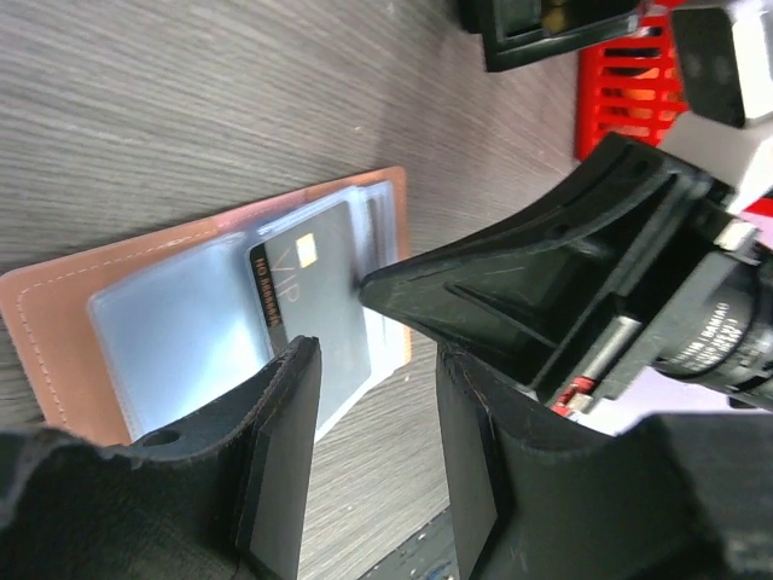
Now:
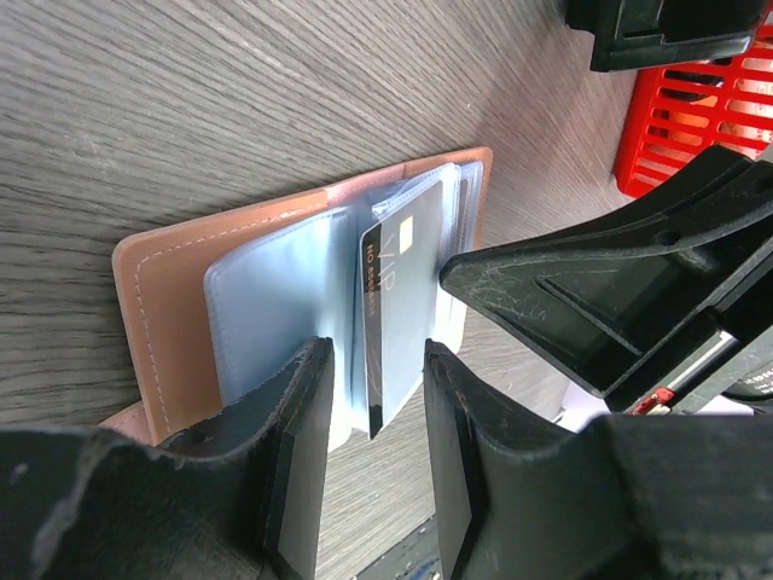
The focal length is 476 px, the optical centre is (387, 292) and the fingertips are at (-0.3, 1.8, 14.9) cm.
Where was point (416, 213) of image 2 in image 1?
[315, 230]
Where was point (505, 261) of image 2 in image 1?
[412, 273]
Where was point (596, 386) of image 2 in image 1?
[520, 381]
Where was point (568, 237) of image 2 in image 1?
[473, 241]
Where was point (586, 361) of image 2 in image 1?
[515, 357]
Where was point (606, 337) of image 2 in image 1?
[523, 333]
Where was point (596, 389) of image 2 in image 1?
[520, 384]
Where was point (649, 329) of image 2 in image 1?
[561, 320]
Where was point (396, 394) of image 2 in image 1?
[327, 412]
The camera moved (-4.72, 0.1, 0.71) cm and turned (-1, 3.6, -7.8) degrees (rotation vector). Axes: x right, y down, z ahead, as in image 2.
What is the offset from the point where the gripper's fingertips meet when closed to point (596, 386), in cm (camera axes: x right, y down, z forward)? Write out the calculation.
In image 1: (520, 381)
Lens distortion: small
With the camera's turn undone = (520, 381) rotated by (1, -3.6, 7.8) degrees = (476, 386)
Disparity in x = 476 - 596 = -120 px
Pixels from centre = 476 - 387 = 89 px
Depth = (focal length * move right - pixels from centre * move ahead) / disparity = (476 * (-4.72) - 89 * 0.71) / (-120) = (-2246.72 - 63.19) / (-120) = -2309.91 / (-120) = 19.2 cm
Right of the camera = (x - centre x) * depth / focal length = (596 - 387) * 19.2 / 476 = 8.4 cm
Down from the camera = (y - centre y) * depth / focal length = (386 - 292) * 19.2 / 476 = 3.8 cm
Offset = (right, down, depth) - fingertips = (8.4, 3.8, 19.2) - (-0.3, 1.8, 14.9) = (8.7, 2.0, 4.3) cm
If I closed now, would that point be between the fingertips? no
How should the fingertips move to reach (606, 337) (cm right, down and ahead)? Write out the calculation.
In image 1: (523, 333)
Lens distortion: small
With the camera's turn undone = (523, 333) rotated by (1, -3.6, 7.8) degrees = (485, 340)
Disparity in x = 485 - 606 = -121 px
Pixels from centre = 485 - 387 = 98 px
Depth = (focal length * move right - pixels from centre * move ahead) / disparity = (476 * (-4.72) - 98 * 0.71) / (-121) = (-2246.72 - 69.58) / (-121) = -2316.3 / (-121) = 19.1 cm
Right of the camera = (x - centre x) * depth / focal length = (606 - 387) * 19.1 / 476 = 8.8 cm
Down from the camera = (y - centre y) * depth / focal length = (337 - 292) * 19.1 / 476 = 1.8 cm
Offset = (right, down, depth) - fingertips = (8.8, 1.8, 19.1) - (-0.3, 1.8, 14.9) = (9.1, 0.0, 4.2) cm
If I closed now, would that point be between the fingertips? no
